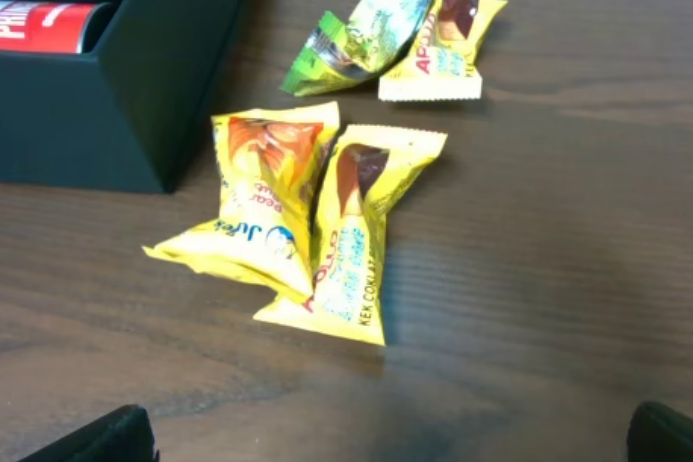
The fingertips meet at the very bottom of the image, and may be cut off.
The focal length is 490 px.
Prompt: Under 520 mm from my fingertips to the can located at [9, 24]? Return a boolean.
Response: True

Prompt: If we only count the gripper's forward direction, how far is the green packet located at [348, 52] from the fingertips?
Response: 208 mm

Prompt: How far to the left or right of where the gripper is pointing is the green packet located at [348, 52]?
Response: Left by 19 mm

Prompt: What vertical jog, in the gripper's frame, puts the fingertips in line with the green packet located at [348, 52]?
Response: Up by 65 mm

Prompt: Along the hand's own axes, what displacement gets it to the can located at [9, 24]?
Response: Left by 147 mm, up by 77 mm and forward by 139 mm

